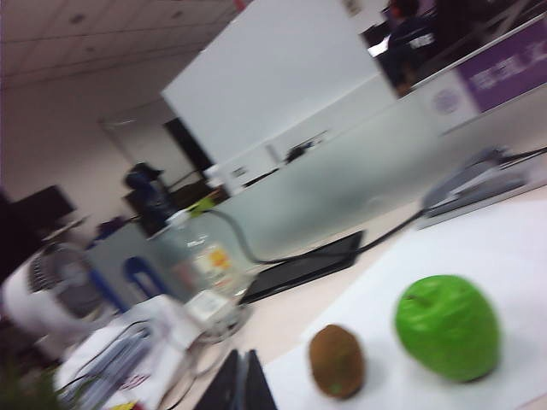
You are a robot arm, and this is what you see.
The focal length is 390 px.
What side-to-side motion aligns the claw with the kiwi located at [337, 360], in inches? right 2.3 in
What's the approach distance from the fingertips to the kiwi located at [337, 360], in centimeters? 16.9 cm
